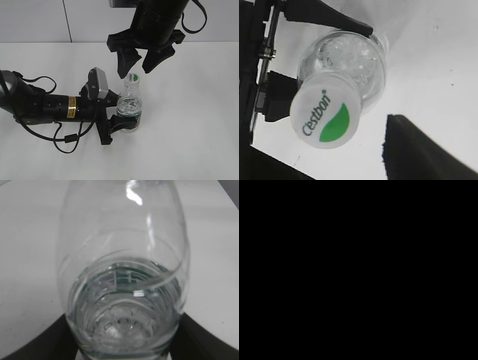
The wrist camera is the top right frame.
<question>The cap seen at column 325, row 110 — depth?</question>
<answer>The cap seen at column 325, row 110 sits about 135 mm away.</answer>
<question>What vertical correction in the tool frame aligns the tool tip with the cap seen at column 325, row 110?</question>
<answer>3 mm up in the wrist view.</answer>
<question>Which direction and how far sideways to align the fingertips with the cap seen at column 325, row 110?</question>
<answer>Just about 4 mm to the right.</answer>
